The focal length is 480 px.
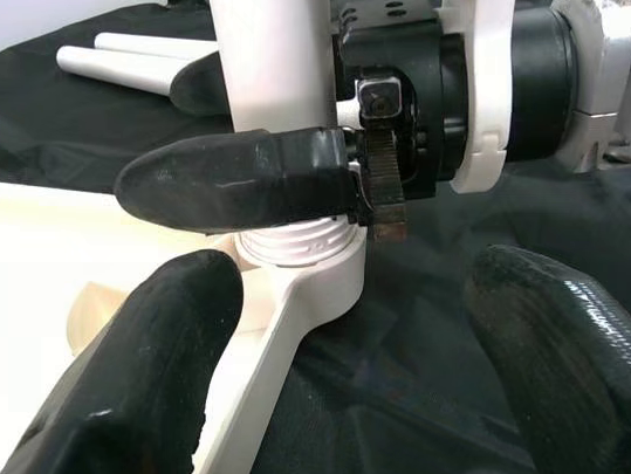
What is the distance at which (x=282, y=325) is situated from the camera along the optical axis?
0.173 meters

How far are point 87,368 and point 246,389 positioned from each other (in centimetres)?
9.5

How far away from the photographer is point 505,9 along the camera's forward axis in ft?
0.405

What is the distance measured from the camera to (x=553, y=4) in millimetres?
149

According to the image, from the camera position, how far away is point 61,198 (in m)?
0.215

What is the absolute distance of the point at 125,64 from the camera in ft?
1.441

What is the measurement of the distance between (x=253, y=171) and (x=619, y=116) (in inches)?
4.42

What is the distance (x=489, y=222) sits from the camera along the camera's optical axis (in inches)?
10.02

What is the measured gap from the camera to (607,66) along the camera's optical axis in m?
0.131

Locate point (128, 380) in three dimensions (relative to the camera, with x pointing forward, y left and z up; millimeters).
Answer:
(58, 23, -18)

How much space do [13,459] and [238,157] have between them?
8.3cm

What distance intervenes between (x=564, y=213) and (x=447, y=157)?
14.7 centimetres

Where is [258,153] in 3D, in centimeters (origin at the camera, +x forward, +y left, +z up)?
(12.3, 1.5, 2.2)

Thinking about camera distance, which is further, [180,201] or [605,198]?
[605,198]

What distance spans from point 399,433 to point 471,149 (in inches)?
4.11

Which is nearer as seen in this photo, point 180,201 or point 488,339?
point 488,339

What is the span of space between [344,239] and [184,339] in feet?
0.391

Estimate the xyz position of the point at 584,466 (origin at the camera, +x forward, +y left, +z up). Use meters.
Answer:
(0.063, -0.036, -0.031)

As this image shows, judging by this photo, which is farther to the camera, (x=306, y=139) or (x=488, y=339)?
(x=306, y=139)

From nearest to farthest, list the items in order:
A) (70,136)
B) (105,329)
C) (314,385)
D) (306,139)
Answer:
(105,329) → (306,139) → (314,385) → (70,136)

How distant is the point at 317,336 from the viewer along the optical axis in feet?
0.685

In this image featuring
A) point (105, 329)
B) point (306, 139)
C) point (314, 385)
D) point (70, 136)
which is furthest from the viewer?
point (70, 136)

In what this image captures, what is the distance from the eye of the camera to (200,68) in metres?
0.205
